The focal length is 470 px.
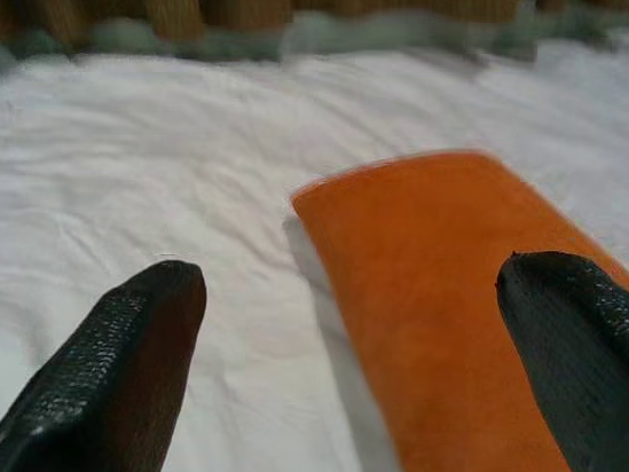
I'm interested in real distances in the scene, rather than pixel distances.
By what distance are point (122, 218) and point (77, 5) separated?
440 millimetres

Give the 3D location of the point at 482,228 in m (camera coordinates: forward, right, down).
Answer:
(0.356, 0.131, -0.006)

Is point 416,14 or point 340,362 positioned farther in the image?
point 416,14

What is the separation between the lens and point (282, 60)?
848mm

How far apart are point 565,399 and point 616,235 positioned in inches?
20.24

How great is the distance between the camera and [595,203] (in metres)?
0.540

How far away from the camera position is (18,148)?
2.046 ft

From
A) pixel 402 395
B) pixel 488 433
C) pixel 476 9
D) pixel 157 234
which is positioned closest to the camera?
pixel 488 433

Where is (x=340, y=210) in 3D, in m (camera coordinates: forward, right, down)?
(0.425, 0.024, -0.023)

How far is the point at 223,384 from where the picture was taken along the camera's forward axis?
14.24 inches

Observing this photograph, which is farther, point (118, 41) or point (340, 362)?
point (118, 41)

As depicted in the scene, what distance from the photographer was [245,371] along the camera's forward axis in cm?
37.1

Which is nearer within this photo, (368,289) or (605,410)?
(605,410)

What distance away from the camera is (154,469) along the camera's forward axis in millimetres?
75

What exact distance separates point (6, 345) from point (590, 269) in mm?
441

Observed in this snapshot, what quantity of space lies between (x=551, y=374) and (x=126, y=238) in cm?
47.4

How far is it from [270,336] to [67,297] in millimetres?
195

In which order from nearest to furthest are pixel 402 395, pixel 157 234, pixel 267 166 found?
1. pixel 402 395
2. pixel 157 234
3. pixel 267 166

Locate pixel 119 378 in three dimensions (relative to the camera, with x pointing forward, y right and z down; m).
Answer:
(0.062, -0.026, 0.019)

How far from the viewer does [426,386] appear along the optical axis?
27.1cm

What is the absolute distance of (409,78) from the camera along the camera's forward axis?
0.796 metres

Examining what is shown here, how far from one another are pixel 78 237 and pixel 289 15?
1.717 ft

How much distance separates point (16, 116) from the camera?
689 millimetres
